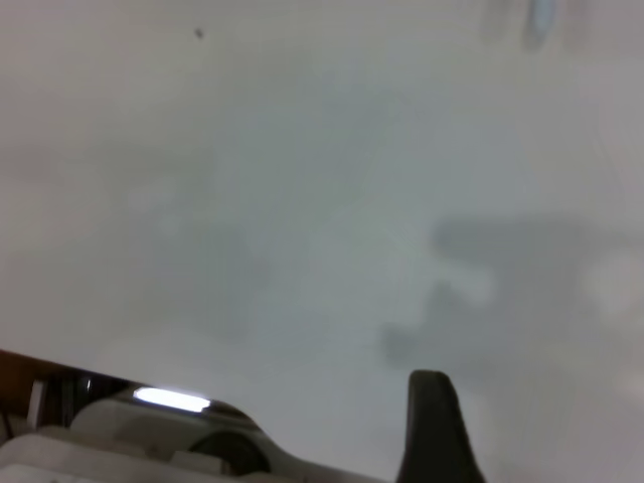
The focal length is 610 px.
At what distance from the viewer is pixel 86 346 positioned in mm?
423

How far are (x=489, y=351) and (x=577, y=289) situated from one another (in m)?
0.07

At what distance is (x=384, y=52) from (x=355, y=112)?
4.2 centimetres

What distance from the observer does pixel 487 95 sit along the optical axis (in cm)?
38.7

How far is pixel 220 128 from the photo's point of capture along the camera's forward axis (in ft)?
1.35

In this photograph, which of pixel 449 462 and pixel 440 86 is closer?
pixel 449 462

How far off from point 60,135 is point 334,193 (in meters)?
0.20

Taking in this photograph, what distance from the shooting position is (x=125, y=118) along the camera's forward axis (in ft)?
1.39

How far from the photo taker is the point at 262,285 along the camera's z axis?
404 millimetres

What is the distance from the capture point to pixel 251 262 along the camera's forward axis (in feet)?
1.33

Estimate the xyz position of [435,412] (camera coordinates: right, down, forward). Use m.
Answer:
(0.020, 0.028, 0.104)

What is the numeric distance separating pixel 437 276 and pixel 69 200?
25.6 cm

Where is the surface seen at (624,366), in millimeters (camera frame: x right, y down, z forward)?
(183, 72, 369)

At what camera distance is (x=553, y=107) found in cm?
38.1

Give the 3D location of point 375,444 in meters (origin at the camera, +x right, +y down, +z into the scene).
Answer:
(0.037, 0.125, 0.390)

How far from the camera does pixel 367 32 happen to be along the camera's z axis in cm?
40.0

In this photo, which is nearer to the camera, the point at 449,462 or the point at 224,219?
the point at 449,462

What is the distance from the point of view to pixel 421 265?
1.275ft

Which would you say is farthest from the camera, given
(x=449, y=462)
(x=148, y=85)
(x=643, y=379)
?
(x=148, y=85)

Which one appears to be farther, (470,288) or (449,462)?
(470,288)

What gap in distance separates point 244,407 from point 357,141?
0.19 metres

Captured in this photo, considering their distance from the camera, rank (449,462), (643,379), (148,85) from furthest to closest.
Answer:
1. (148,85)
2. (643,379)
3. (449,462)

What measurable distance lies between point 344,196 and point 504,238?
0.340 ft
